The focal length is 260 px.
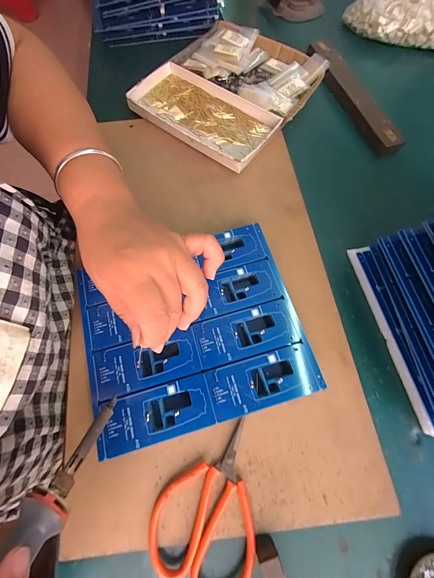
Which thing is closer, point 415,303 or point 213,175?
point 415,303

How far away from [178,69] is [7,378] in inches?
16.25

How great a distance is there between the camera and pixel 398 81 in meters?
0.422

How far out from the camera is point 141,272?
0.170m

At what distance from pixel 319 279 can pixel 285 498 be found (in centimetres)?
18.8

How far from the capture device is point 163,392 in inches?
9.27

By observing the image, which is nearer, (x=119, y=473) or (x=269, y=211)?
(x=119, y=473)

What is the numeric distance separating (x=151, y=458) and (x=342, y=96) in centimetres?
47.7

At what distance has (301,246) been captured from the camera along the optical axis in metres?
0.293

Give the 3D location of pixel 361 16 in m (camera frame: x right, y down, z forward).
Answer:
(0.219, -0.420, 0.365)

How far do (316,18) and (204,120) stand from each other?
1.004 feet

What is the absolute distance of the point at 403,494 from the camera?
253 millimetres

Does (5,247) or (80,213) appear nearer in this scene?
(5,247)

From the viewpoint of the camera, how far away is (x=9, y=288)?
164mm

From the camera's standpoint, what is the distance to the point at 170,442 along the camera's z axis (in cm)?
24.5

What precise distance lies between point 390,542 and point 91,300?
12.06 inches

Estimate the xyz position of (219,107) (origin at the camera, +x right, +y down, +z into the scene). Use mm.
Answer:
(2, -251, 328)

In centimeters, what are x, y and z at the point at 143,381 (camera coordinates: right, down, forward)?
(-6.5, 7.5, 23.6)

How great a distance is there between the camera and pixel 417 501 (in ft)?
0.827

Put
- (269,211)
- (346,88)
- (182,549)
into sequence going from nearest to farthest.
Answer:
(182,549) < (269,211) < (346,88)

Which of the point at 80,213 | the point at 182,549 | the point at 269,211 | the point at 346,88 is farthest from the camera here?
the point at 346,88

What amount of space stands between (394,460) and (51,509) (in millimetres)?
258

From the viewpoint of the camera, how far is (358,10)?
0.363 metres
